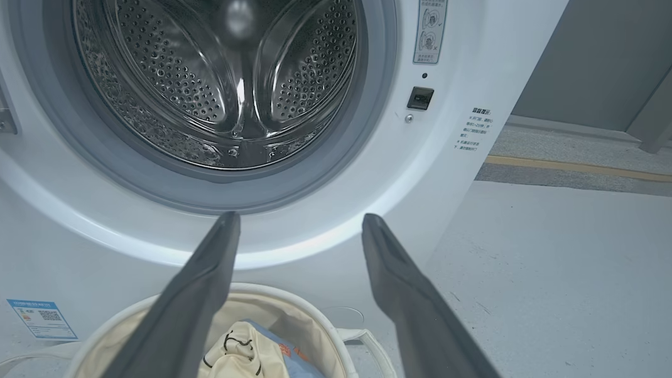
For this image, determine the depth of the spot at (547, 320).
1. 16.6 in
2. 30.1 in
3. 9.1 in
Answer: 2
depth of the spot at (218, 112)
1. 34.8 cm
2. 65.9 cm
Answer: 2
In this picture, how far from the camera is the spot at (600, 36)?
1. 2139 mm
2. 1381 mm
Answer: 2
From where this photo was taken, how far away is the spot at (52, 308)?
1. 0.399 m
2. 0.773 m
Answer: 1
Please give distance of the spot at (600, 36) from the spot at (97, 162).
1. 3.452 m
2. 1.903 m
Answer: 2
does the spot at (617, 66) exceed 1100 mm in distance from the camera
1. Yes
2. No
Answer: 1
